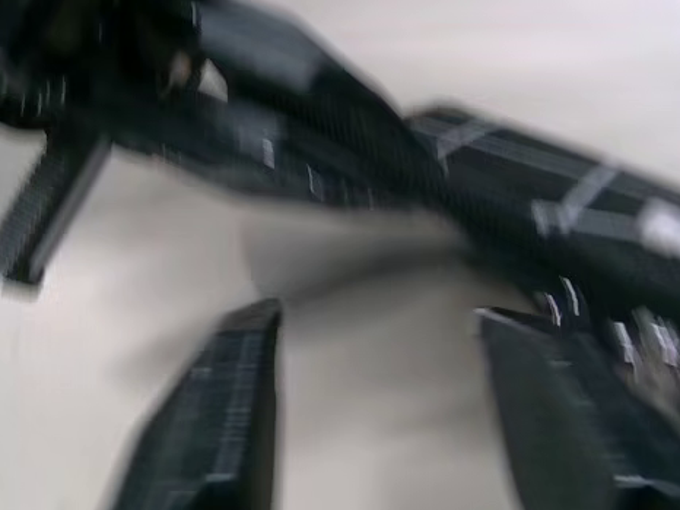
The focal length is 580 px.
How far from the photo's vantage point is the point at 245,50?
11.8cm

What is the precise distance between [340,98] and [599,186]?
64 millimetres

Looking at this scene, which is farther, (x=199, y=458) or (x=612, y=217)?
(x=612, y=217)

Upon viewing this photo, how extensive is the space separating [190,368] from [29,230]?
0.09 m

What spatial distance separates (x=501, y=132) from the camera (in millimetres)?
145

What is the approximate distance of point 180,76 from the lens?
0.397 ft

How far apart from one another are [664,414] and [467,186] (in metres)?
0.07

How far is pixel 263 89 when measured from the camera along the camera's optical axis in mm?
117

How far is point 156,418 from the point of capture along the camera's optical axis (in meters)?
0.06

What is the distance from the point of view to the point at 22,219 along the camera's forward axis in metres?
0.13

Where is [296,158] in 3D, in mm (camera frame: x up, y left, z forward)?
(19, 9, 115)

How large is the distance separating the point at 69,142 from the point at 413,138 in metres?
0.08

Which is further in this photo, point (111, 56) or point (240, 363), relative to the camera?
point (111, 56)

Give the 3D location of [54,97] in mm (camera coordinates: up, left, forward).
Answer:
(32, 57, 115)

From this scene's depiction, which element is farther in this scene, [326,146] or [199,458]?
[326,146]

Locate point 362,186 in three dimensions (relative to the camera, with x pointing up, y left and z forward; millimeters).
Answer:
(14, -5, 119)

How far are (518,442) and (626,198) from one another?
2.98 inches

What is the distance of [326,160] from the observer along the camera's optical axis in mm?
117

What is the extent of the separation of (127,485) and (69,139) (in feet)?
0.33

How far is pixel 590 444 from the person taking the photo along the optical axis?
0.06m

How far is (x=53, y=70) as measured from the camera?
0.366 feet
